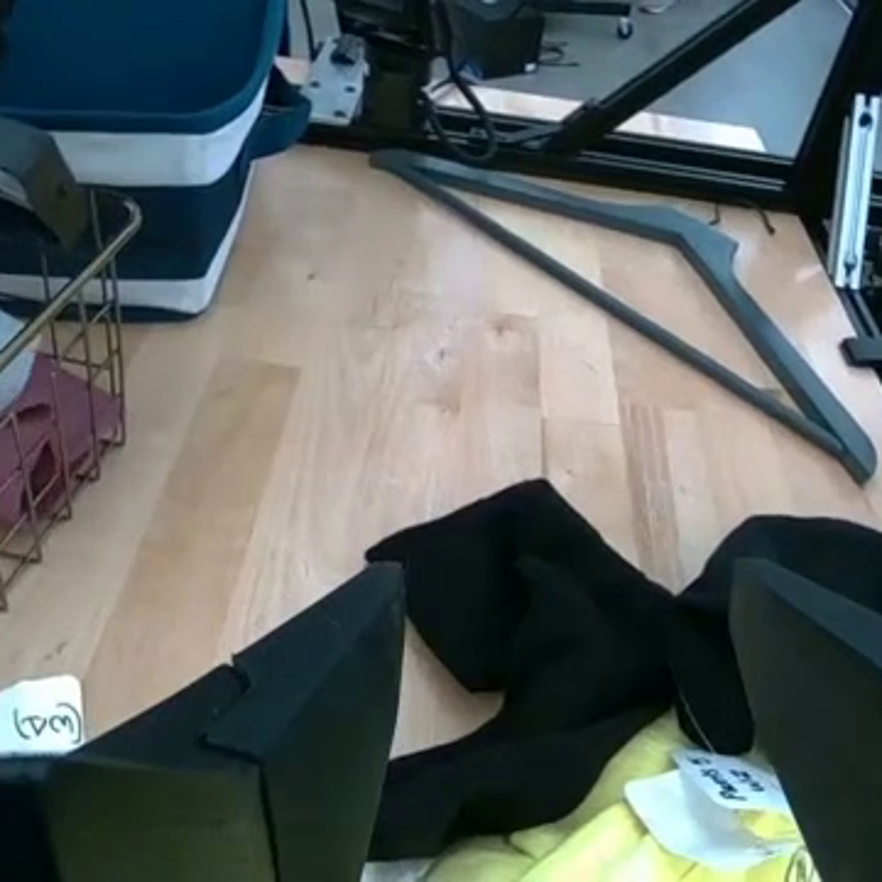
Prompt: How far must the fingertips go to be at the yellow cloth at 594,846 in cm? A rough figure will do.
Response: 16 centimeters

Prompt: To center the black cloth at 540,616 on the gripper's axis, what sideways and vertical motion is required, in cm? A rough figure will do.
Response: right by 1 centimeter and down by 10 centimeters

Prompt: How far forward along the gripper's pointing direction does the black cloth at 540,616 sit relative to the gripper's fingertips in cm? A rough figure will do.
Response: 16 centimeters

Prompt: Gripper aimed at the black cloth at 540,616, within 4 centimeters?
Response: no

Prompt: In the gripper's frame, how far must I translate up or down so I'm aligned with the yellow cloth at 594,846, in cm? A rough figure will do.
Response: down by 13 centimeters

